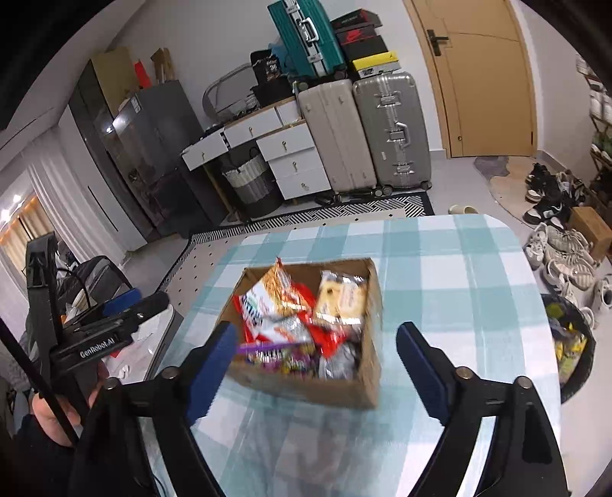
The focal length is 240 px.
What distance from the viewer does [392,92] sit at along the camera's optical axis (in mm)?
1007

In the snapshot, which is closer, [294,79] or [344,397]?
[344,397]

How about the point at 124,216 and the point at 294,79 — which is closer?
the point at 294,79

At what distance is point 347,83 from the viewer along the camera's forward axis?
1049mm

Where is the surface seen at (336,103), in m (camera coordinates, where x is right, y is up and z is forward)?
(0.111, 0.950, 1.140)

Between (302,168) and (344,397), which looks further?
(302,168)

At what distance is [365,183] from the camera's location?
4.943ft

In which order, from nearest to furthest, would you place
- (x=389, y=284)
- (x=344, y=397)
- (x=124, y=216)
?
(x=344, y=397)
(x=389, y=284)
(x=124, y=216)

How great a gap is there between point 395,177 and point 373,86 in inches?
24.48

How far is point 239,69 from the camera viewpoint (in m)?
1.328

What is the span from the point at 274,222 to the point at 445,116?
1644 millimetres

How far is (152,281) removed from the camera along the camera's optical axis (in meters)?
1.862

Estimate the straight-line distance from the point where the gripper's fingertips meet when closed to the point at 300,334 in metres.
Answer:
0.159

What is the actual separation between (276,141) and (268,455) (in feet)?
5.245

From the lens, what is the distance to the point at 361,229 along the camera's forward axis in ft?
1.710

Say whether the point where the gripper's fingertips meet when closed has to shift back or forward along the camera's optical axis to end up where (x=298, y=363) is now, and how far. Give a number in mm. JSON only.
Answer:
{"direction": "forward", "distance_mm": 121}

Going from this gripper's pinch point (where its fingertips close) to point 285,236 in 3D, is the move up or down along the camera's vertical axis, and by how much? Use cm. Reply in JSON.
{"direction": "up", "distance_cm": 11.1}

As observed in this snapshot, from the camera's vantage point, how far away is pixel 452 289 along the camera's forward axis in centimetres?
33.1

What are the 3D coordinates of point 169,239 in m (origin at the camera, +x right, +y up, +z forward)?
(-1.747, 0.303, 2.377)

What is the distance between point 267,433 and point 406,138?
1.492 metres

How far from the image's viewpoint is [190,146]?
1.460 m

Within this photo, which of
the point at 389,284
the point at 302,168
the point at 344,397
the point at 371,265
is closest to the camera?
the point at 344,397

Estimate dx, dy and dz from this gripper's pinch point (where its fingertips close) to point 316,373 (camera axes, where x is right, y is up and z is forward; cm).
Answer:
(-0.1, -8.7, 11.7)

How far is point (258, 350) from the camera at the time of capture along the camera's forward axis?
23.9 centimetres

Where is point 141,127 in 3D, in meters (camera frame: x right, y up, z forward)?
(-1.500, 1.169, 1.317)

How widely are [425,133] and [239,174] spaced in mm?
1337

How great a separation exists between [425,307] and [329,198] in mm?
1447
